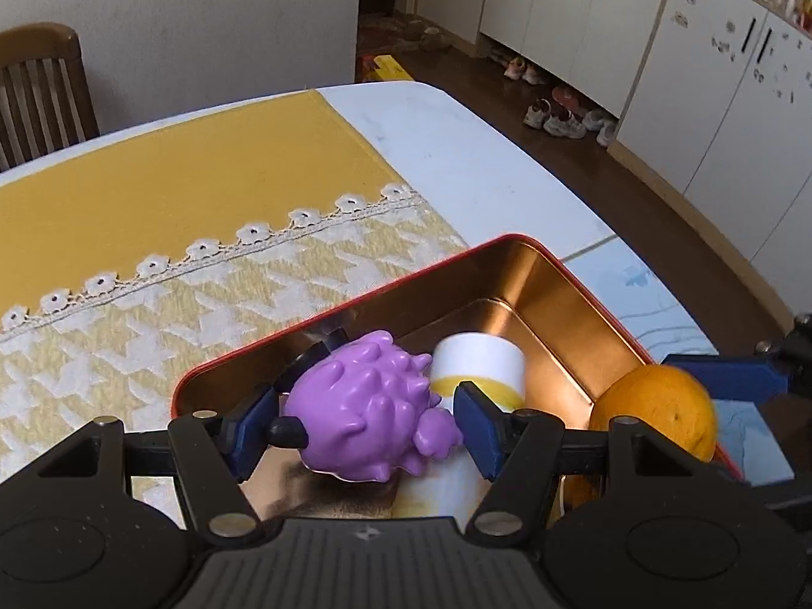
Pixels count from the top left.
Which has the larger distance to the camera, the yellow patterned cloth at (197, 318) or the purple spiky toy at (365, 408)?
yellow patterned cloth
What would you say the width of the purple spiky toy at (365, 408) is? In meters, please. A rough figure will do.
0.04
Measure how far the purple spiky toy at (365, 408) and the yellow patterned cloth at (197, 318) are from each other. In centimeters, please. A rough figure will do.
16
